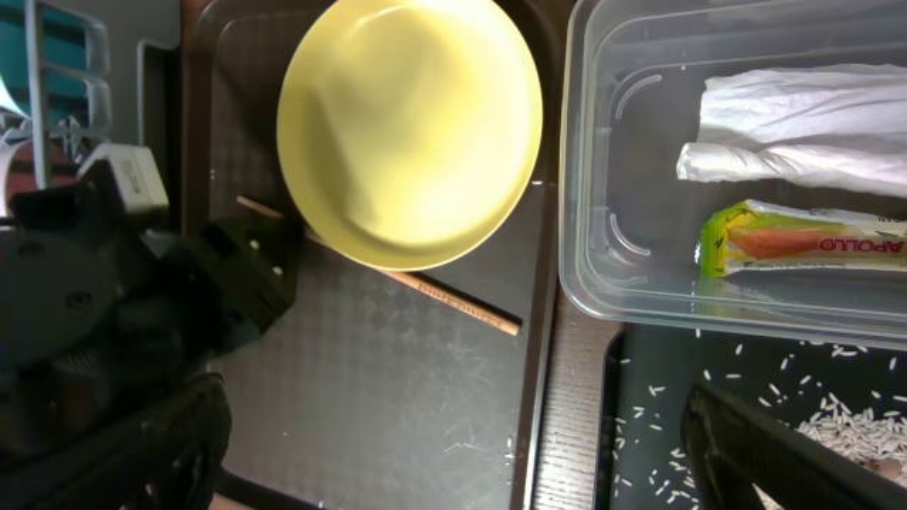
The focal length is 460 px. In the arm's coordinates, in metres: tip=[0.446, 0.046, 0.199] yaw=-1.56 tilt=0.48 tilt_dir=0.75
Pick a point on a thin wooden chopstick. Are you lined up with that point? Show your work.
Thin wooden chopstick: pixel (407, 278)
Spot straight below the gripper: (558, 285)
Gap right in the picture ≈ -0.103 m
Gap up in the picture ≈ -0.001 m
Picture right, in the arm's axes = (cos(yaw), sin(yaw)) = (cos(-1.56), sin(-1.56)) = (0.011, -1.000)
Picture up, in the arm's axes = (-sin(yaw), cos(yaw)) = (1.000, 0.011)
Move = gap right × picture right + gap up × picture up = -0.103 × (0.011, -1.000) + (-0.001) × (1.000, 0.011) = (-0.002, 0.103) m
Target = tip + move = (0.446, 0.046) + (-0.002, 0.103) = (0.444, 0.149) m
Distance to move = √((-0.002)² + 0.103²) = 0.103 m
Lined up (within 0.02 m)? 0.103 ≥ 0.02, so no
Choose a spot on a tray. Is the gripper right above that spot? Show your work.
Tray: pixel (383, 390)
Spot straight below the gripper: (558, 285)
Gap right in the picture ≈ -0.125 m
Gap up in the picture ≈ -0.086 m
Picture right, in the arm's axes = (cos(yaw), sin(yaw)) = (cos(-1.56), sin(-1.56)) = (0.011, -1.000)
Picture up, in the arm's axes = (-sin(yaw), cos(yaw)) = (1.000, 0.011)
Move = gap right × picture right + gap up × picture up = -0.125 × (0.011, -1.000) + (-0.086) × (1.000, 0.011) = (-0.087, 0.124) m
Target = tip + move = (0.446, 0.046) + (-0.087, 0.124) = (0.359, 0.170) m
Distance to move = √((-0.087)² + 0.124²) = 0.151 m
Lined up (within 0.02 m)? 0.151 ≥ 0.02, so no
